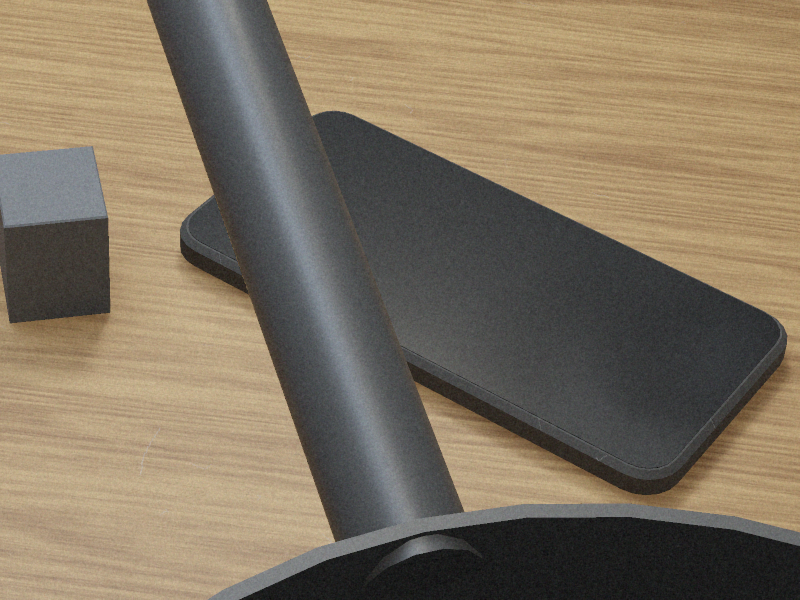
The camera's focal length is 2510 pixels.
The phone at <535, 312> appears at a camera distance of 59.9 cm.
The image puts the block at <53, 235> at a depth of 58.1 cm.
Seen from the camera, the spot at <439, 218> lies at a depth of 62.3 cm.
